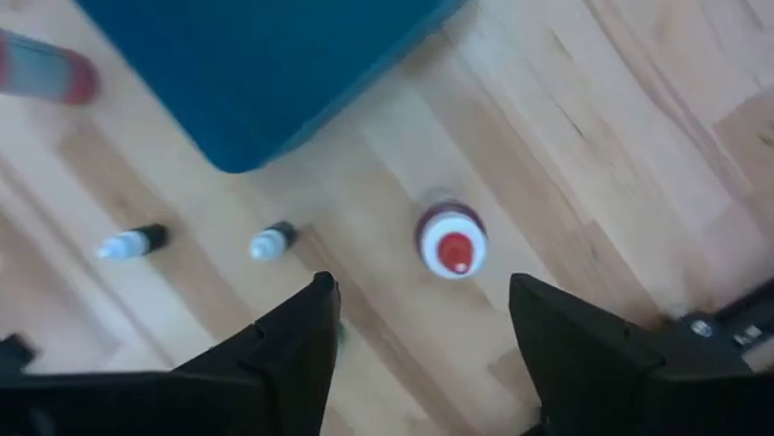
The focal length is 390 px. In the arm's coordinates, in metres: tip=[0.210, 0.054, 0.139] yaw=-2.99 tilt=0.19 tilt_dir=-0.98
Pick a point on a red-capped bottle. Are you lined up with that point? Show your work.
Red-capped bottle: pixel (451, 240)
Spot straight below the gripper: (424, 235)
Offset right in the image ≈ 0.011 m
Offset up in the image ≈ -0.001 m
Image right, in the arm's axes = (cos(yaw), sin(yaw)) = (cos(-2.99), sin(-2.99)) = (-0.989, -0.151)
Image up, in the arm's axes = (-sin(yaw), cos(yaw)) = (0.151, -0.989)
Move = offset right × image right + offset up × image up = 0.011 × (-0.989, -0.151) + (-0.001) × (0.151, -0.989) = (-0.011, -0.001) m
New position = tip + move = (0.210, 0.054) + (-0.011, -0.001) = (0.199, 0.053) m
Distance to move = √((-0.011)² + (-0.001)²) = 0.011 m
Lined up (within 0.02 m)? 0.011 < 0.02, so yes
